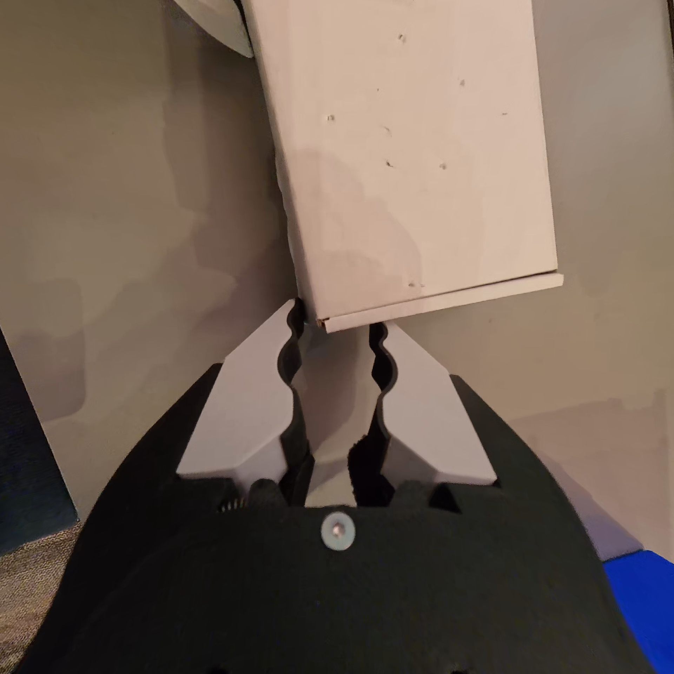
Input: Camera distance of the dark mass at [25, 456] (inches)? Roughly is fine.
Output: 6 inches
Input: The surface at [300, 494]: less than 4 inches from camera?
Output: no
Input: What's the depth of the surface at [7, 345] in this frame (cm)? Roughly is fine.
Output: 15 centimetres
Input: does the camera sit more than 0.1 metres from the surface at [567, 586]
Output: no
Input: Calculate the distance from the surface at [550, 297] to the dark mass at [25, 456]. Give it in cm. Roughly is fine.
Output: 33 centimetres
